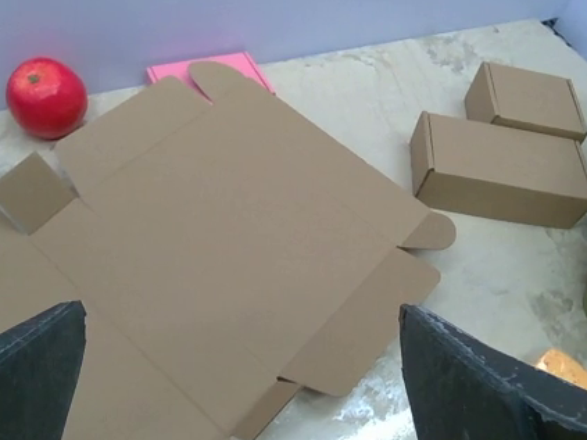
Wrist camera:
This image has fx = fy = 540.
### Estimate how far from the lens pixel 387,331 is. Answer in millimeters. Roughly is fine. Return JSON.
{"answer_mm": 452}

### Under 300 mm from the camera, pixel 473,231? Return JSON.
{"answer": false}

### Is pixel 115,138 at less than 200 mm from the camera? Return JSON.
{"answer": false}

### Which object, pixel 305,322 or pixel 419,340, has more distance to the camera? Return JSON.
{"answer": "pixel 305,322"}

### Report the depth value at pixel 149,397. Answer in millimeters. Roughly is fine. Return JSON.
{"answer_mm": 418}

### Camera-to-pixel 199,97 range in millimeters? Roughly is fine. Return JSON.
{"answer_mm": 598}

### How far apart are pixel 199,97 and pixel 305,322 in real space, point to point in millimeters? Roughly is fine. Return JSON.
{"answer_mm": 280}

